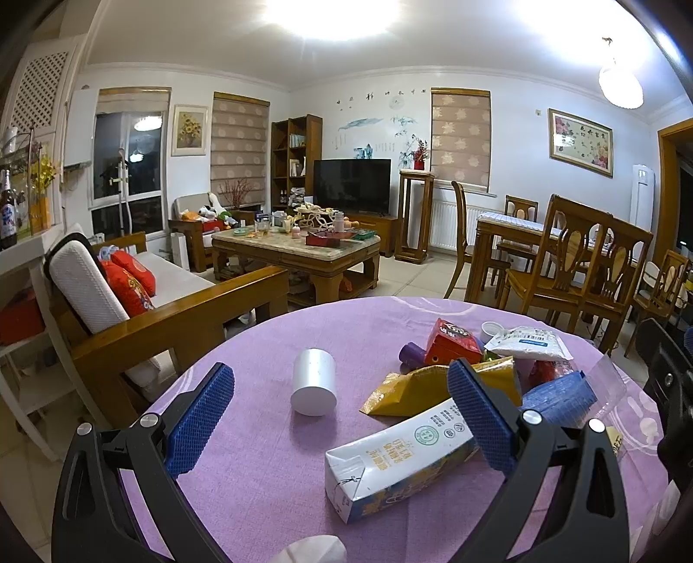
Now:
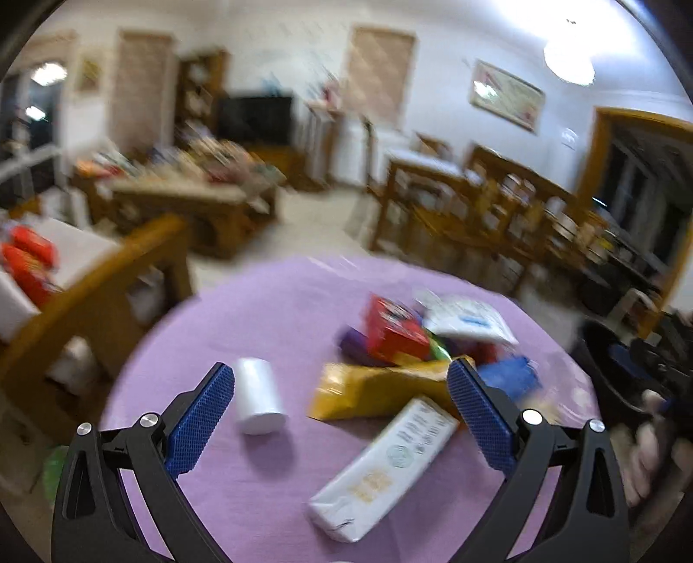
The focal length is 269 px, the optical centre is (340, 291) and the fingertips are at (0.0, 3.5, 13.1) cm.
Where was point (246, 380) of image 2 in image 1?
[309, 363]
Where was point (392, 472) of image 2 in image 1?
[414, 447]
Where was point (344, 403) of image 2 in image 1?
[392, 400]
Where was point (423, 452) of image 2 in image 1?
[452, 437]
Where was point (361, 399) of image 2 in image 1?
[408, 396]
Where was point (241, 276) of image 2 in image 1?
[325, 304]
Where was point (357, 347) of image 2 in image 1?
[416, 360]
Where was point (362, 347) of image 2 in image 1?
[420, 359]
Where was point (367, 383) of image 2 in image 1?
[414, 381]
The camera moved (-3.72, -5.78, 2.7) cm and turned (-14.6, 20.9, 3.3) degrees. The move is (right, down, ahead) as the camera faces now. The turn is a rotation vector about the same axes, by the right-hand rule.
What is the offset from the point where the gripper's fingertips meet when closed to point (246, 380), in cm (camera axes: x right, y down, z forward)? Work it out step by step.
Same point in image 1: (309, 363)
Lens distortion: small
Without the rotation = (309, 363) rotated by (14.6, -20.9, -3.3) degrees = (206, 301)
Disparity in y = 301 − 380 = -79 px
Pixels from centre = 301 − 291 = 10 px
Depth = (focal length × move down − pixels from centre × move ahead) / disparity = (269 × (-5.78) − 10 × 2.7) / (-79) = (-1554.82 − 27) / (-79) = -1581.82 / (-79) = 20.0 cm
Right of the camera ≈ -7.6 cm
Down from the camera ≈ 7.2 cm
From the fingertips = (right, down, depth) − fingertips = (-7.6, 7.2, 20.0) − (0.0, 3.5, 13.1) = (-7.6, 3.7, 6.9) cm
If I closed now, would that point be between the fingertips? no
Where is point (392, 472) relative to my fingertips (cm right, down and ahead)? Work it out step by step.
Same point in image 1: (414, 447)
Lens distortion: too large to triangulate
Estimated depth ≈ 13.2 cm
Right of the camera ≈ 3.1 cm
Down from the camera ≈ 10.8 cm
From the fingertips = (right, down, depth) − fingertips = (3.1, 10.8, 13.2) − (0.0, 3.5, 13.1) = (3.1, 7.3, 0.1) cm
If I closed now, would that point be between the fingertips? no
